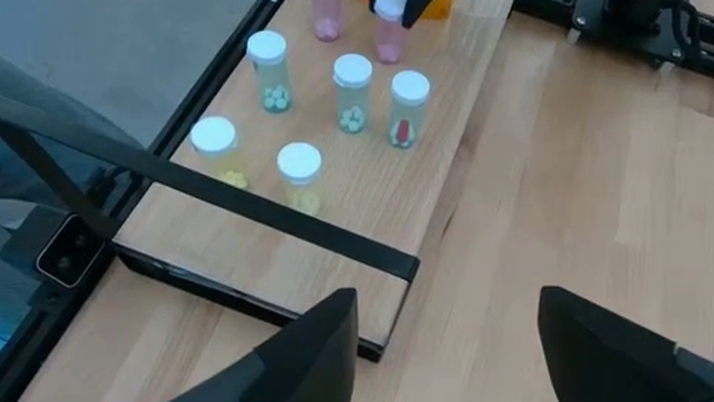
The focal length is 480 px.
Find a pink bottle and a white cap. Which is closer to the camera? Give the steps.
Pink bottle: pixel (326, 9), depth ≈ 39.8 cm
White cap: pixel (267, 42), depth ≈ 33.4 cm
Comparison: 33.4 < 39.8
Closer to the camera: white cap
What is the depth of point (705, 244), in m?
0.436
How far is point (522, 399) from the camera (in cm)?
35.8
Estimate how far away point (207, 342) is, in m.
0.348
